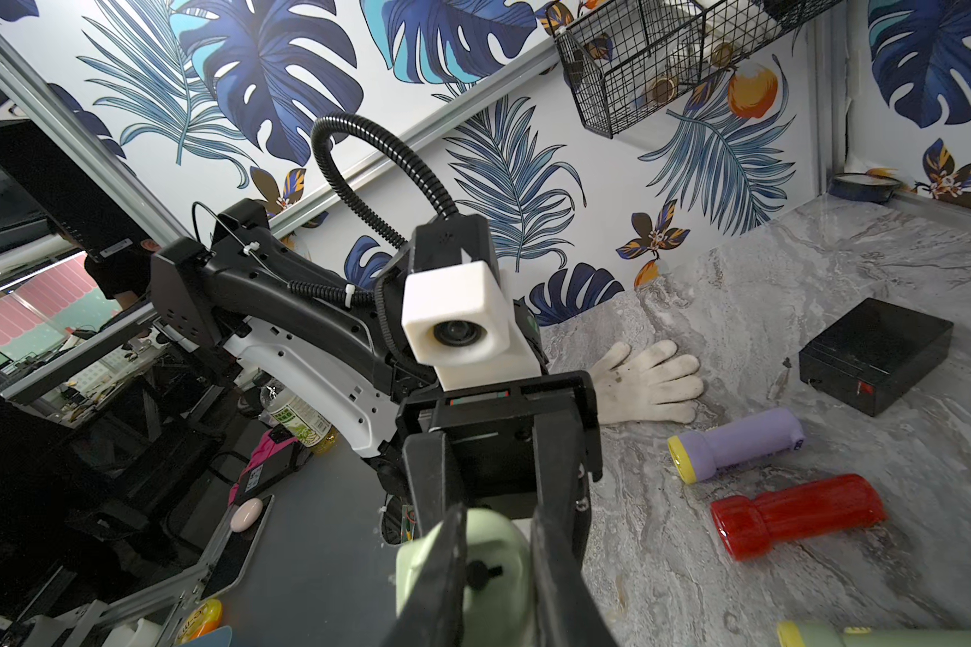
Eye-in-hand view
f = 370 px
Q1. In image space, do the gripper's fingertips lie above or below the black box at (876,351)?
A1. below

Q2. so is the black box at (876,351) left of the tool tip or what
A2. nope

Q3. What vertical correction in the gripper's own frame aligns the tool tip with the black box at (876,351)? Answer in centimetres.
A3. down by 9.1 cm

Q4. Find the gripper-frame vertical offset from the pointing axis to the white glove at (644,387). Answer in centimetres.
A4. down by 20.7 cm

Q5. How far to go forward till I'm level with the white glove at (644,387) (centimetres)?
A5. 34.3 cm

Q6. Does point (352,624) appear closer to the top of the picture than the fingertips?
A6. nope

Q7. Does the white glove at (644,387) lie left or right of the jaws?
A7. right

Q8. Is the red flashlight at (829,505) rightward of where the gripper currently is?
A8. yep

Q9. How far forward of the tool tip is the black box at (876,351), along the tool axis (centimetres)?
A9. 23.8 cm

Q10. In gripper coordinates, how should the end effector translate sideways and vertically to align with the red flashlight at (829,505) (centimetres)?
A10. right by 26.5 cm, down by 17.1 cm

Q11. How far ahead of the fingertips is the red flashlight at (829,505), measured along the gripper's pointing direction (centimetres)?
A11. 14.4 cm

